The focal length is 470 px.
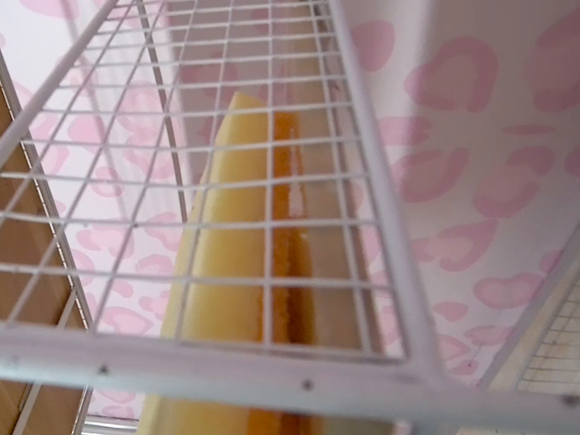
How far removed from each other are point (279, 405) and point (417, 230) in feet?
1.54

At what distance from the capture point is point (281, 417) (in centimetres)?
8.9

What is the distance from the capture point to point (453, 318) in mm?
606

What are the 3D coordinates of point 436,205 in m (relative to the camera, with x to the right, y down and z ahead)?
(0.124, -0.010, 0.491)

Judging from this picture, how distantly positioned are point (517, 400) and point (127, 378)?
0.04 m

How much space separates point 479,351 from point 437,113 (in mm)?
338

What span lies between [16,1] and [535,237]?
50.4cm

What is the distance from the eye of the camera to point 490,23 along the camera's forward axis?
0.38 metres

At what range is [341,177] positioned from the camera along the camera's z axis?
0.313ft

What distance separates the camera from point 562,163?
462mm

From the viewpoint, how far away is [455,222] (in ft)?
1.66

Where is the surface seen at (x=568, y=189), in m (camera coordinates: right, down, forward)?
(0.221, -0.022, 0.479)

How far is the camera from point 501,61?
0.40 metres

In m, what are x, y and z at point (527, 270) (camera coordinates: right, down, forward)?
(0.220, 0.050, 0.550)

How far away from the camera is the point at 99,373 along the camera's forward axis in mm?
54

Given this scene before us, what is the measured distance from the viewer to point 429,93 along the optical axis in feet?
1.35
